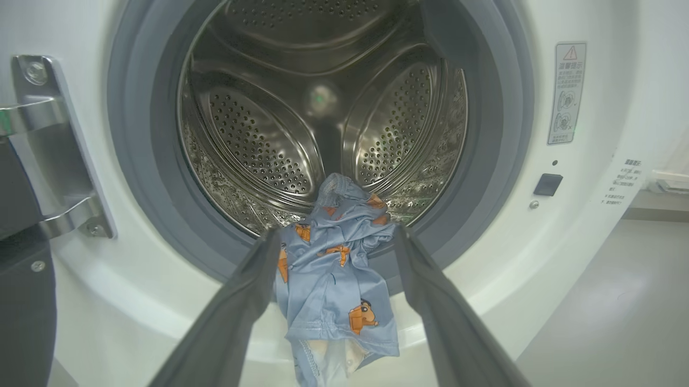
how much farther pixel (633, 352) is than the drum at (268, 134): 4 in
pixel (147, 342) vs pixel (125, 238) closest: Pixel (125, 238)
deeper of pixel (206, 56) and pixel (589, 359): Pixel (589, 359)
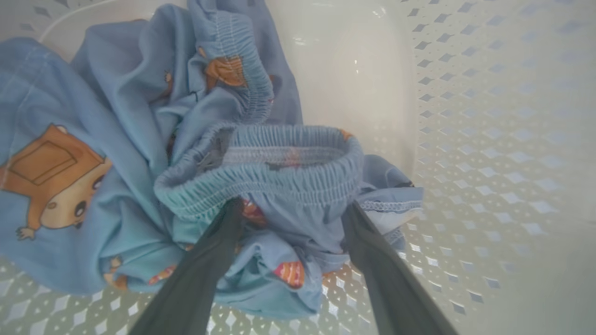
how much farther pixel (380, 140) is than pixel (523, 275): 3 in
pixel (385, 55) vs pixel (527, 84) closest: Pixel (527, 84)
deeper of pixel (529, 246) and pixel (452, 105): Pixel (452, 105)
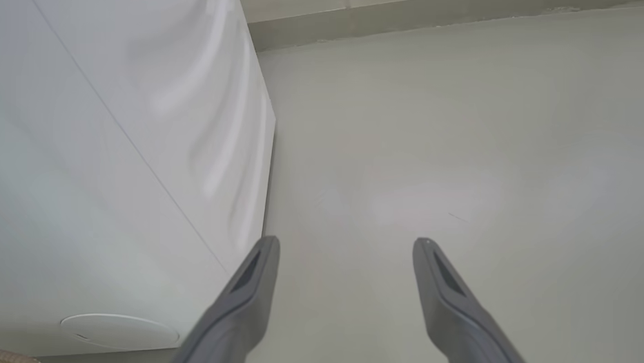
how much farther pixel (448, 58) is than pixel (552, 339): 18 in
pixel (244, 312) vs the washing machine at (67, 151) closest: Pixel (244, 312)
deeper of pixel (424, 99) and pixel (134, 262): Pixel (424, 99)
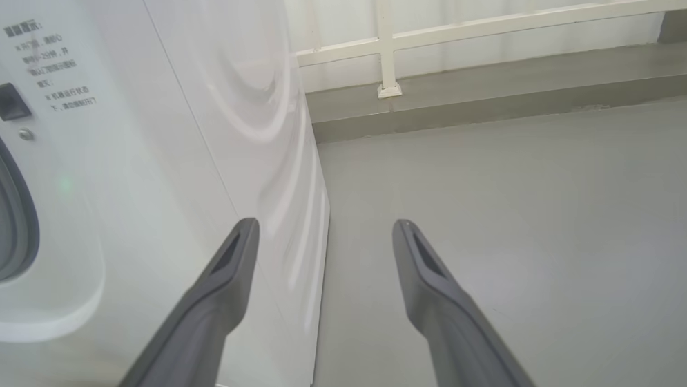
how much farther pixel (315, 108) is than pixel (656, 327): 27 in
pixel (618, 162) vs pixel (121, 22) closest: Pixel (121, 22)
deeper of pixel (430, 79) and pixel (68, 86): Pixel (430, 79)
